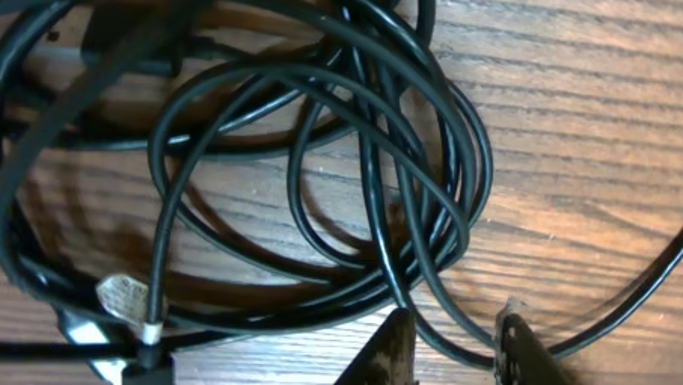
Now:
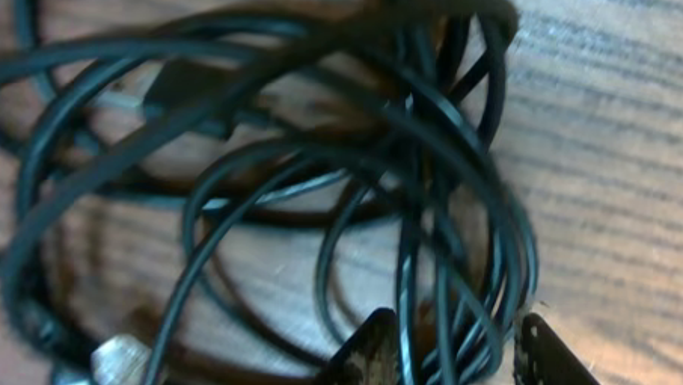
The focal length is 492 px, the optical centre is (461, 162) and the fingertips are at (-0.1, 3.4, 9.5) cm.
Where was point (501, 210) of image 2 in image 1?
[449, 106]
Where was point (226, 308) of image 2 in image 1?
[210, 236]
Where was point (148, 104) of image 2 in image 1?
[85, 50]
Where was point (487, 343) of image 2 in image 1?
[455, 228]
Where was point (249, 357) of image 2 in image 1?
[241, 275]
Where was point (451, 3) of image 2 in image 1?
out of view
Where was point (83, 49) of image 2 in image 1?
[4, 1]
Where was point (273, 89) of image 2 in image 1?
[211, 18]
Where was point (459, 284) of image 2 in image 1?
[421, 180]
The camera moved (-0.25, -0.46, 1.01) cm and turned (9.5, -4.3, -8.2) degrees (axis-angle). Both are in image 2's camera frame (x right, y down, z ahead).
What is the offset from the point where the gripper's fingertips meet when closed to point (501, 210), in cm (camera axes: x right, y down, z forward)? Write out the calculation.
In image 1: (449, 106)
Lens distortion: small
Corrected for the turn = (449, 106) rotated by (-9.5, 4.3, 8.2) degrees = (488, 189)
Shift in y = 189 - 210 = -21 px
Pixels from centre = 189 - 162 = 27 px
Depth = (focal length * move down - pixels from centre * move ahead) / shift = (492 * (-0.46) - 27 * 1.01) / (-21) = (-226.32 - 27.27) / (-21) = -253.59 / (-21) = 12.1 cm
Right of the camera = (x - centre x) * depth / focal length = (501 - 461) * 12.1 / 492 = 1.0 cm
Down from the camera = (y - centre y) * depth / focal length = (210 - 162) * 12.1 / 492 = 1.2 cm
From the fingertips = (right, down, depth) - fingertips = (1.0, 1.2, 12.1) - (-0.1, 3.4, 9.5) = (1.1, -2.2, 2.6) cm
If I closed now, would that point be between the fingertips? no
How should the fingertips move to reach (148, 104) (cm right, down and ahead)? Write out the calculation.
In image 1: (85, 50)
Lens distortion: small, but the parallax is too slight for a reliable depth
Depth ≈ 10.7 cm
Right of the camera = (x - centre x) * depth / focal length = (148 - 461) * 10.7 / 492 = -6.8 cm
Down from the camera = (y - centre y) * depth / focal length = (104 - 162) * 10.7 / 492 = -1.3 cm
From the fingertips = (right, down, depth) - fingertips = (-6.8, -1.3, 10.7) - (-0.1, 3.4, 9.5) = (-6.7, -4.7, 1.2) cm
If I closed now, would that point be between the fingertips? no
